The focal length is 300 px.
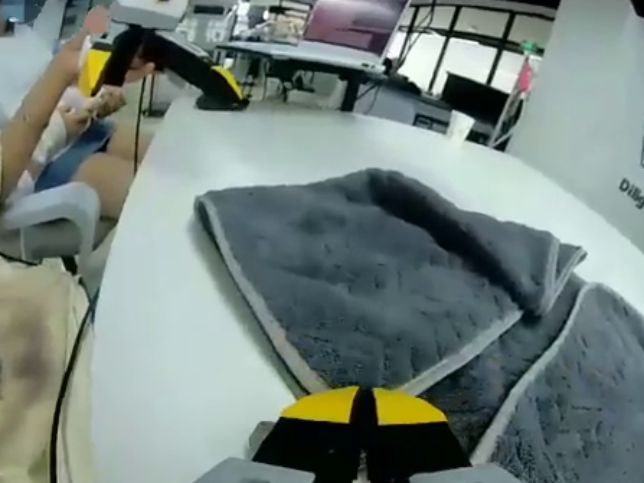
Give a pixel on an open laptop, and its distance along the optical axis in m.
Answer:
[359, 12], 0.556 m

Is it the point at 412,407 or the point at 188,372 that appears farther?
the point at 188,372

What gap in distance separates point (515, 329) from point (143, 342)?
8.54 inches

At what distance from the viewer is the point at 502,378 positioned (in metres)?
0.128

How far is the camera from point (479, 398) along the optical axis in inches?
4.58

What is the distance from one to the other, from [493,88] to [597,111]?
1.279 metres

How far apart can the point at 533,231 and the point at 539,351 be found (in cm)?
13.6

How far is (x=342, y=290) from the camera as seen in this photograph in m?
0.166

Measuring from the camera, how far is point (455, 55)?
3.339 metres

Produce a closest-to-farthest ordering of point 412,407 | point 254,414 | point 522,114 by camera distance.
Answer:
point 412,407, point 254,414, point 522,114

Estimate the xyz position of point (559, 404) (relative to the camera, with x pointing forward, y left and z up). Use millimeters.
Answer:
(110, -127, -90)

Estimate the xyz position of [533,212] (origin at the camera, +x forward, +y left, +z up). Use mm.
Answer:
(443, -371, 54)

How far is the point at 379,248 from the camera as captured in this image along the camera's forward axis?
0.689 ft

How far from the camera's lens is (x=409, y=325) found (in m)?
0.152

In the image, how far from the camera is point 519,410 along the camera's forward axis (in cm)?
10.8

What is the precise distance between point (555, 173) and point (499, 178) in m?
2.158

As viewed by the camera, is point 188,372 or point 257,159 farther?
point 257,159

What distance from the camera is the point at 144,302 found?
5.56 inches
